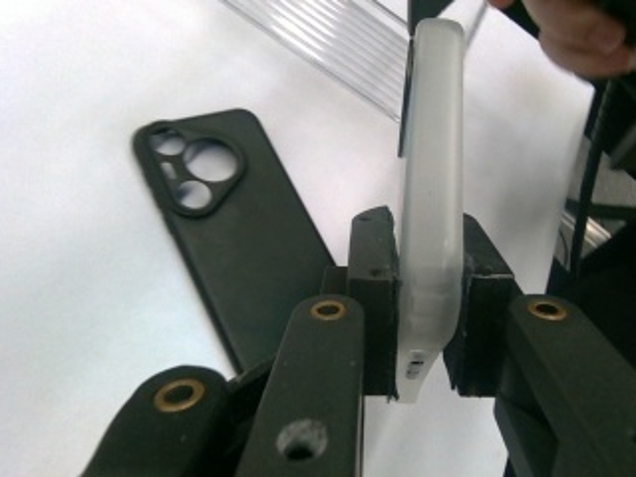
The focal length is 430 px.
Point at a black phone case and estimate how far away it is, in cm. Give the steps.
Position in the image: (249, 243)
Edge pixels: (183, 253), (299, 198)
Size in the image = sqrt((299 - 183)^2 + (253 - 198)^2) = 128 px
Physical size: about 7.4 cm
Distance from the camera = focal length * physical size / size in the image = 430 * 7.4 / 128 = 24.9 cm
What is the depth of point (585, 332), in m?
0.065
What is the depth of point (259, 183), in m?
0.258
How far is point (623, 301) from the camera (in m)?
0.350
